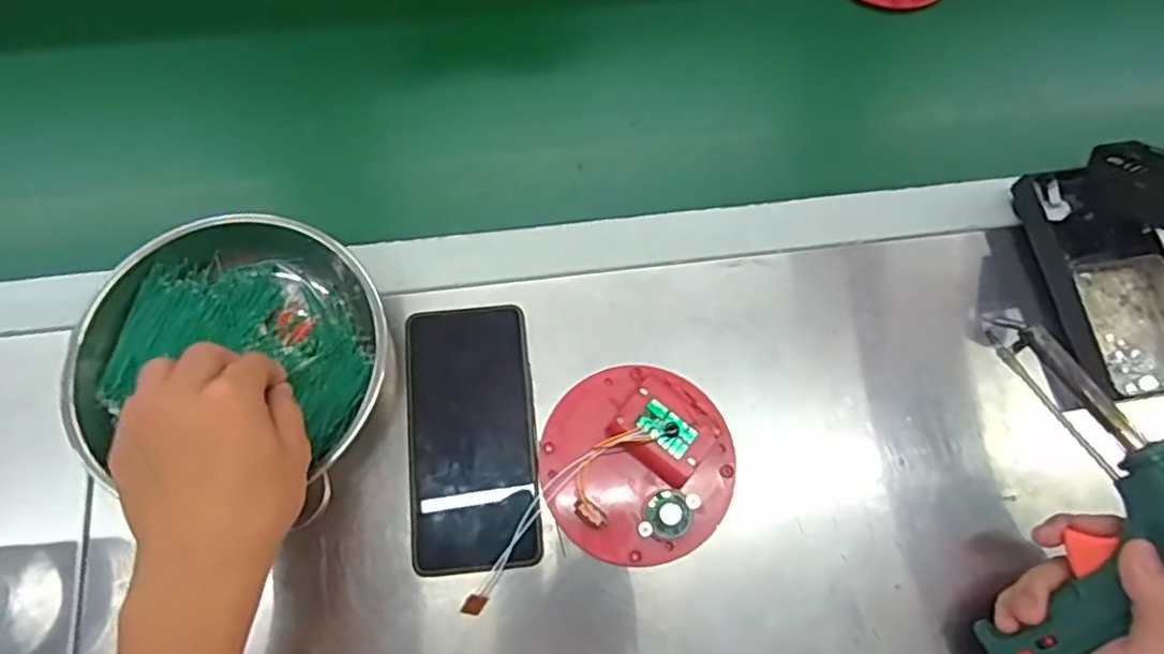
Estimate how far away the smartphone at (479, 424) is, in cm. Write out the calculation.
Opposite edges: (467, 309), (475, 572)
True span across the line of sight ≈ 16.5 cm
Span in the image = sqrt((475 - 467)^2 + (572 - 309)^2) = 263 px
Focal length ≈ 680 px
Distance = focal length * true span / span in the image = 680 * 16.5 / 263 = 42.7 cm
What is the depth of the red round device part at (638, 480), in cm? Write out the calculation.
Opposite edges: (637, 364), (637, 567)
True span across the line of sight ≈ 12.7 cm
Span in the image = 567 - 364 = 203 px
Distance = focal length * true span / span in the image = 680 * 12.7 / 203 = 42.5 cm
